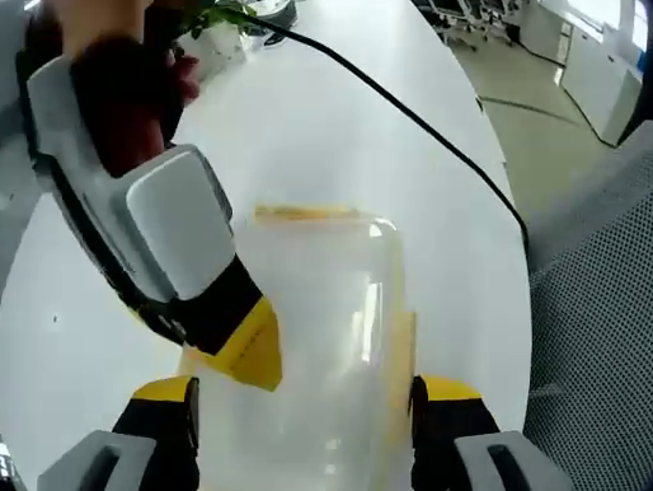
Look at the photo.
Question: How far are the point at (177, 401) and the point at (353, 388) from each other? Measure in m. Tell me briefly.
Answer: Somewhere around 0.130 metres.

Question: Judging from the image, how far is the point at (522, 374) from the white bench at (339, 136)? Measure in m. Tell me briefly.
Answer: About 0.299 metres apart.

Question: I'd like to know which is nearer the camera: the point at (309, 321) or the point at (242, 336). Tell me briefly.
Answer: The point at (242, 336), it seems.

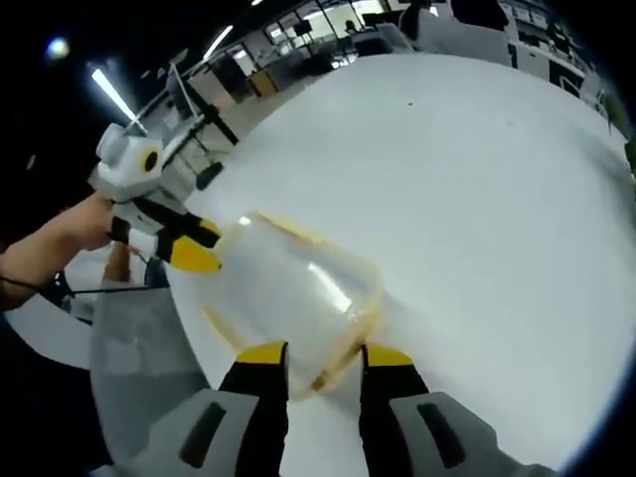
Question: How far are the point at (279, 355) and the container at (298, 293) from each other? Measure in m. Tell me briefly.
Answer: Somewhere around 0.130 metres.

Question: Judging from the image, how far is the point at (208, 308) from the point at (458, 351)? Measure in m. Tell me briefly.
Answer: About 0.326 metres apart.

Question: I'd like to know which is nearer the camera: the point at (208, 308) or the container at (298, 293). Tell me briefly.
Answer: The container at (298, 293), it seems.

